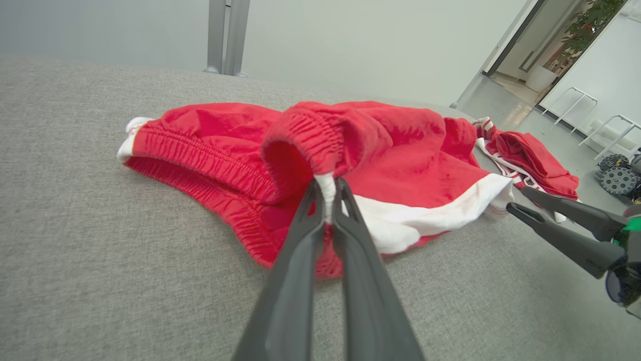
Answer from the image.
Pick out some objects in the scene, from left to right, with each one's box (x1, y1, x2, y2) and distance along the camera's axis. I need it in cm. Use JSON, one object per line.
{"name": "red folded cloth", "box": [118, 102, 512, 267], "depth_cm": 21.5}
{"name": "red folded cloth", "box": [474, 118, 579, 201], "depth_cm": 36.1}

